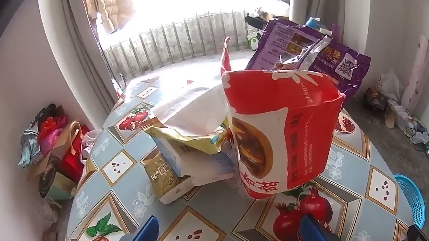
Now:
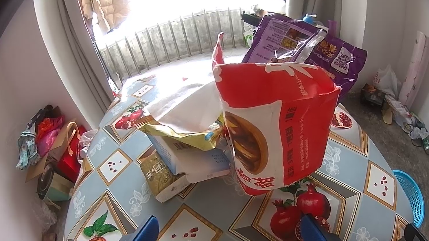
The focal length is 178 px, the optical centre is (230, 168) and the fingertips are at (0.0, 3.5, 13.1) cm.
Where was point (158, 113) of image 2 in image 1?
[163, 116]
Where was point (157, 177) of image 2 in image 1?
[162, 179]
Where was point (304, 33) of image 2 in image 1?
[309, 38]
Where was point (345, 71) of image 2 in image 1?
[349, 77]
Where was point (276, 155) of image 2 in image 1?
[280, 159]
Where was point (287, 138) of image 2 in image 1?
[292, 144]
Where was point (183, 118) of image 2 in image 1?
[189, 121]
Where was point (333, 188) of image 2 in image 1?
[335, 192]
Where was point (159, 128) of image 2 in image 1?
[164, 131]
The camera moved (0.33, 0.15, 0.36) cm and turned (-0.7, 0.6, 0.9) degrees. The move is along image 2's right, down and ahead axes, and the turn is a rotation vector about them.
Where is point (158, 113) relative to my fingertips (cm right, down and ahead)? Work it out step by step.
Same point in image 1: (163, 116)
Lens distortion: too large to triangulate
Estimated depth ≈ 21.1 cm
Right of the camera ≈ -9.4 cm
Down from the camera ≈ -7.1 cm
Offset = (right, down, depth) − fingertips = (-9.4, -7.1, 21.1) − (0.0, 3.5, 13.1) = (-9.4, -10.6, 8.0) cm
Between the fingers? no
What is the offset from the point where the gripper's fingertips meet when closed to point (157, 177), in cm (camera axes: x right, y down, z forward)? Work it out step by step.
Same point in image 1: (162, 179)
Lens distortion: small
Without the rotation = (162, 179) rotated by (0.7, -0.6, -0.9) degrees = (160, 178)
Shift in x = 160 − 157 = 3 px, too small to triangulate
Estimated depth ≈ 23.6 cm
Right of the camera ≈ -10.2 cm
Down from the camera ≈ 1.4 cm
Offset = (right, down, depth) − fingertips = (-10.2, 1.4, 23.6) − (0.0, 3.5, 13.1) = (-10.2, -2.1, 10.5) cm
Between the fingers? no
